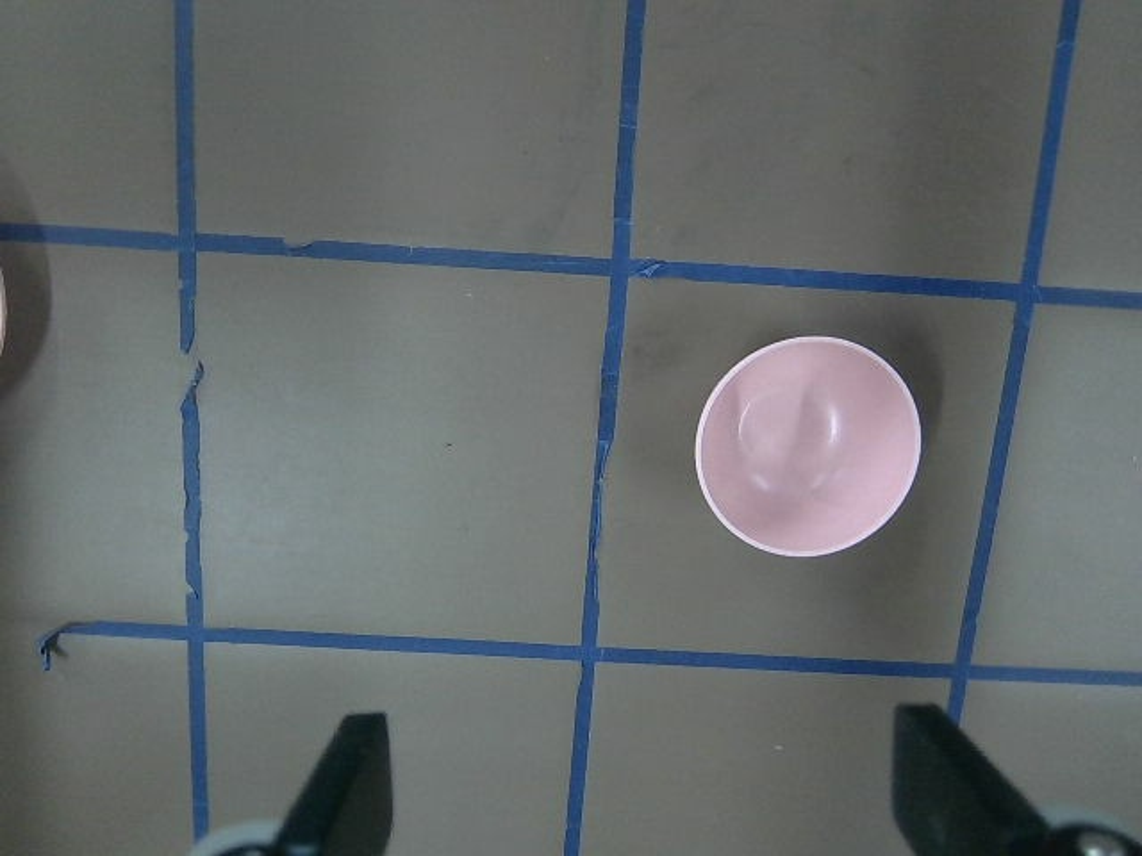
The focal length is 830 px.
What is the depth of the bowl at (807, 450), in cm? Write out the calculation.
True size ≈ 11.7 cm
Opposite edges: (808, 337), (808, 555)
Size in pixels = 555 − 337 = 218 px
Distance from the camera = focal length × true size ÷ size in pixels = 830 × 11.7 ÷ 218 = 44.5 cm
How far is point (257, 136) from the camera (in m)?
0.451
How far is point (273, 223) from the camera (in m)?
0.461
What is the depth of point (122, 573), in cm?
50.2
